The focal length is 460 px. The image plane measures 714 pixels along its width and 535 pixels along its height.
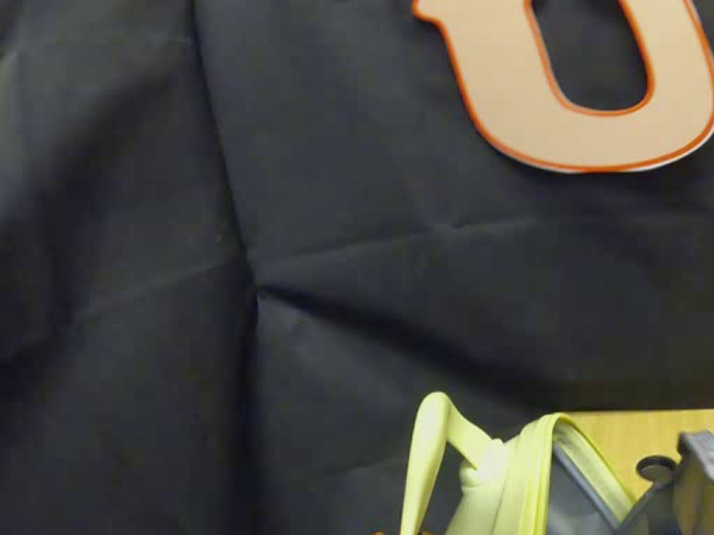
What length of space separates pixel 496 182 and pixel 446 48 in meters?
0.217

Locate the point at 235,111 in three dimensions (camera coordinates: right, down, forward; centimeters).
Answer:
(-19.0, -28.4, 64.8)

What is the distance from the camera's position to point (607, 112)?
1.463 ft

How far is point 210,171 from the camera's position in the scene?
620 mm

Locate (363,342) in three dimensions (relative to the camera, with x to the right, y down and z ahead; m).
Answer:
(0.010, 0.128, 0.661)

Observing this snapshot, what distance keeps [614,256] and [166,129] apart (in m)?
0.629

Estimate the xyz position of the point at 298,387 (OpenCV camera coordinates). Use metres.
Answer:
(-0.091, 0.201, 0.643)

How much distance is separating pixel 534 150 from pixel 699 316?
1.103 ft

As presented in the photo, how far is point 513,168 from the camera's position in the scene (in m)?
0.531

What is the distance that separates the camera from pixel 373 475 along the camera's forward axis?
25.06 inches

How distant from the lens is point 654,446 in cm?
45.0

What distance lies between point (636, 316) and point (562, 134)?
29.1 centimetres

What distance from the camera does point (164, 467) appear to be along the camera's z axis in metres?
0.435

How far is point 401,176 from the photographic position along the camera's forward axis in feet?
1.933

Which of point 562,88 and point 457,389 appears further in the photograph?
point 457,389

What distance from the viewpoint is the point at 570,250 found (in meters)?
0.534

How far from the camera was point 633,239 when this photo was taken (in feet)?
1.610

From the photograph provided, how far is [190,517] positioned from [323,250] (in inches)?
17.76

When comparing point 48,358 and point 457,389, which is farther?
point 457,389

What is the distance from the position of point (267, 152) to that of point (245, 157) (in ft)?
0.133
